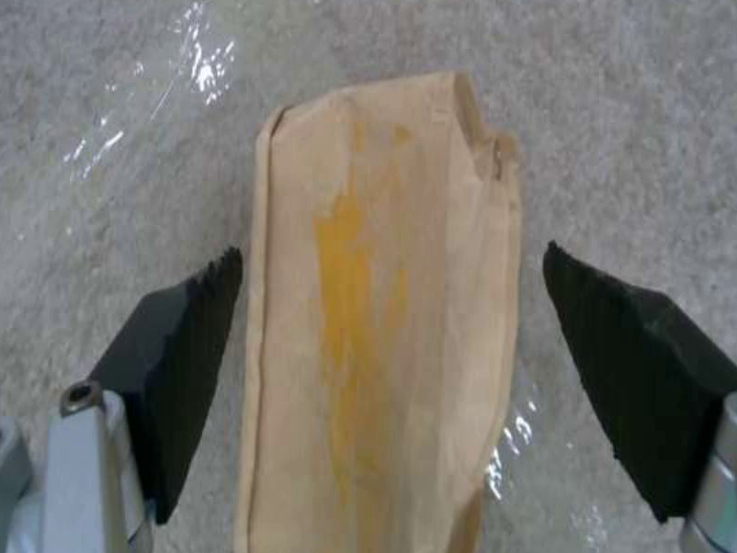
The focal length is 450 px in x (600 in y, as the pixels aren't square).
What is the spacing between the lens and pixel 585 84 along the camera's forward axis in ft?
0.871

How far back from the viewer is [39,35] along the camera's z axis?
25.1cm

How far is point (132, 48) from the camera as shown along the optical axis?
9.95 inches

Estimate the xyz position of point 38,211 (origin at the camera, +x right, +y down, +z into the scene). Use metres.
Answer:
(-0.180, -0.026, 0.238)

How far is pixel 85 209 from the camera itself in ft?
0.784

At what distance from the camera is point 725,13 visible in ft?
0.899

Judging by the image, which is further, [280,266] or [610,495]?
[610,495]

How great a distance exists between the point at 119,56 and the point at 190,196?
0.077 meters

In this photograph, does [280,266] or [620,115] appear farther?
[620,115]

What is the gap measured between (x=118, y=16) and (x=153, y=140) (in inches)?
2.45

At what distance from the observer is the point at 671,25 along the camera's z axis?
272mm

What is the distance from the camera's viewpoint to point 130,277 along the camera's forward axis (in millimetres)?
234

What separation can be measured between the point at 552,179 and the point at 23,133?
11.72 inches

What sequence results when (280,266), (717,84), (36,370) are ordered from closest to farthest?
(280,266) < (36,370) < (717,84)

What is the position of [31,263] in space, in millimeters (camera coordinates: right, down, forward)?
(-180, -5, 234)

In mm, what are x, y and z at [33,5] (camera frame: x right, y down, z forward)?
(-194, -118, 253)

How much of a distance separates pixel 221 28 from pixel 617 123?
233 mm

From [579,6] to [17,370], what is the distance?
34.7cm

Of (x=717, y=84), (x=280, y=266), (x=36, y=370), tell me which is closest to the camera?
(x=280, y=266)

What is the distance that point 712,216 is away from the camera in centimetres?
26.0

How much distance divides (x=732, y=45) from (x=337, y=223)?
271mm

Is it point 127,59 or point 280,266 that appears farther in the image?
point 127,59

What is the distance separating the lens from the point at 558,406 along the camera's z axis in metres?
0.244
